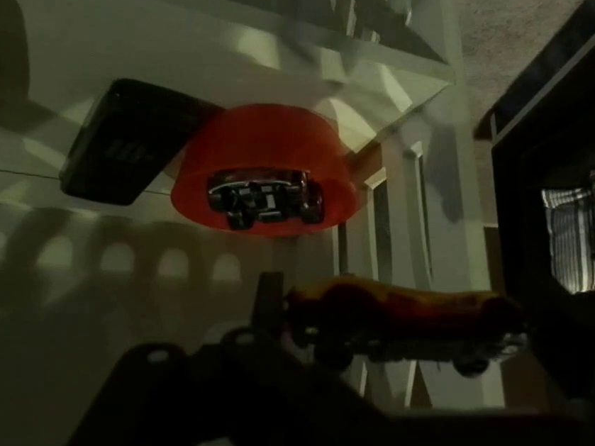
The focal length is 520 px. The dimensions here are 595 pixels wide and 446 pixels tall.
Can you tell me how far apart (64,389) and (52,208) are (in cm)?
13.5

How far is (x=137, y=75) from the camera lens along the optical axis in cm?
28.0

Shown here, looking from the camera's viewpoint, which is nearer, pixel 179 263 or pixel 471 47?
pixel 179 263

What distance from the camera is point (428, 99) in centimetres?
30.0

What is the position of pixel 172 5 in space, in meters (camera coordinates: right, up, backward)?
(-0.055, 0.096, -0.233)

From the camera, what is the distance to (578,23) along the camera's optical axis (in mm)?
1192

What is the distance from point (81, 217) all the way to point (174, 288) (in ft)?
0.30

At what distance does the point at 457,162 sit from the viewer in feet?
0.89

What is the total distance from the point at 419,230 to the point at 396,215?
2.7 centimetres

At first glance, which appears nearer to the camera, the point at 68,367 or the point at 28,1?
the point at 28,1

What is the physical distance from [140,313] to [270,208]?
15.1 cm

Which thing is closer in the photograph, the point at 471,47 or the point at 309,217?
the point at 309,217

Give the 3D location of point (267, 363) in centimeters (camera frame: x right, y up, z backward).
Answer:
(-0.6, -2.9, -10.7)

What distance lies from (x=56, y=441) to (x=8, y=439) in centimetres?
2.9

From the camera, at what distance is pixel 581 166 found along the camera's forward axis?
1230mm

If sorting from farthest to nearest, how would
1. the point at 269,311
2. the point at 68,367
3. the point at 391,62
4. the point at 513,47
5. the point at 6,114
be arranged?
the point at 513,47 → the point at 68,367 → the point at 6,114 → the point at 391,62 → the point at 269,311

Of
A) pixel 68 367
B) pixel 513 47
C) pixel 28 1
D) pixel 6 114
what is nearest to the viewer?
pixel 28 1

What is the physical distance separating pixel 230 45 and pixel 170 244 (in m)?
0.21

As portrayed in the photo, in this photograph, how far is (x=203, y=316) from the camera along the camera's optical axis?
42.3cm

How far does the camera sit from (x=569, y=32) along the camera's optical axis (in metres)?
1.22

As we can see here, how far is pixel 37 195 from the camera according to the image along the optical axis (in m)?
0.39

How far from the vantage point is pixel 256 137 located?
28.8 cm

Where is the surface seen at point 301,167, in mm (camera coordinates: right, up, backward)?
(2, 30, -285)
